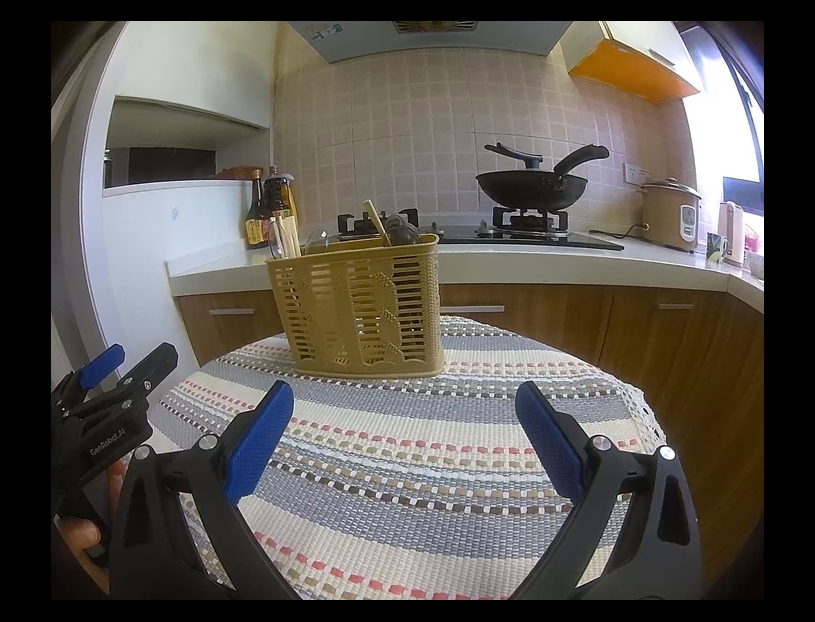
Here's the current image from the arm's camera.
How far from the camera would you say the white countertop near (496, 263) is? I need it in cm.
Somewhere near 40.2cm.
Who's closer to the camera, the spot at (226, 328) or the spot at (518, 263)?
It looks like the spot at (518, 263) is nearer.
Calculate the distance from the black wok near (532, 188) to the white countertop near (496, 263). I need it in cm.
About 29.3cm apart.
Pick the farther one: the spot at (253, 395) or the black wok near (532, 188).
The black wok near (532, 188) lies farther out.
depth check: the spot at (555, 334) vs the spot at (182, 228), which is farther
I think the spot at (182, 228).
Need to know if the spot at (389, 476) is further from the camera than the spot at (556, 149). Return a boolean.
false
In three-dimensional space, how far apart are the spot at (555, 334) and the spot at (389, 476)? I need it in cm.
That's roughly 40.6cm.
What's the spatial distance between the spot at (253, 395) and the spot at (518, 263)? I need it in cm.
My estimate is 41.4cm.
